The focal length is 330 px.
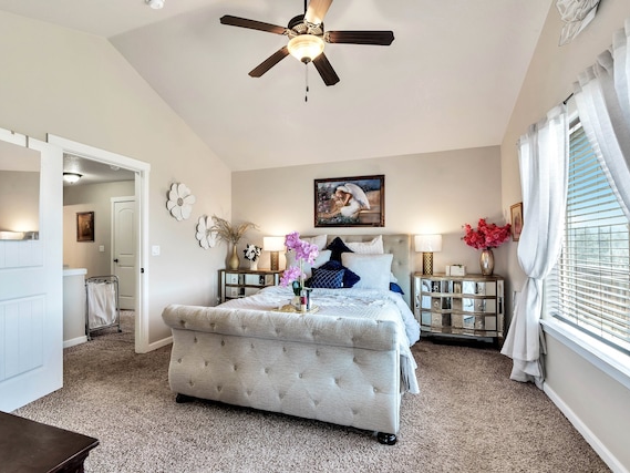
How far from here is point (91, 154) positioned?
3.05 metres

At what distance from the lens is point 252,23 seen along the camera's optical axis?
221 cm

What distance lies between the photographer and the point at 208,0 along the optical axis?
272 centimetres

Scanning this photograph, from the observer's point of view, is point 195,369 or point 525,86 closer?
point 195,369

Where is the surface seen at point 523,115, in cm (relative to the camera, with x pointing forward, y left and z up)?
(338, -204, 118)

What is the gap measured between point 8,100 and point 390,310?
11.3ft

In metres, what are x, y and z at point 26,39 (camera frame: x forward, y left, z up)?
(2.51, 2.26, 1.54)

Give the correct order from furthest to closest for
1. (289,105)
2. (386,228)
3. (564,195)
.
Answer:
(386,228)
(289,105)
(564,195)

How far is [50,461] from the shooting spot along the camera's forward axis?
0.71m

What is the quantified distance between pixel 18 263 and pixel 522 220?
444 cm

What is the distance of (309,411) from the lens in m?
2.16

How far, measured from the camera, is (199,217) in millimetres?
4545

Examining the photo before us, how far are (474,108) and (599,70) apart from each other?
210 cm

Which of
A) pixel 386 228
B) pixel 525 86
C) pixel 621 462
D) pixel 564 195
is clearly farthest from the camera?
pixel 386 228

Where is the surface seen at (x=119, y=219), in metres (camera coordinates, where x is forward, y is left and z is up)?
(6.07, 3.65, 0.31)

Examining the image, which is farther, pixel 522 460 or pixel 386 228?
pixel 386 228

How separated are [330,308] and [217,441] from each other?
1.32 metres

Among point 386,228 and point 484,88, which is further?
point 386,228

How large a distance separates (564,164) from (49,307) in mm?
4046

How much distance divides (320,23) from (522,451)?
287cm

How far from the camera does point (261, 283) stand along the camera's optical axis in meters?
4.71

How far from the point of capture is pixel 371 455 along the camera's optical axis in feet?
6.37

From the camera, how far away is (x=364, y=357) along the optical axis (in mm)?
2047
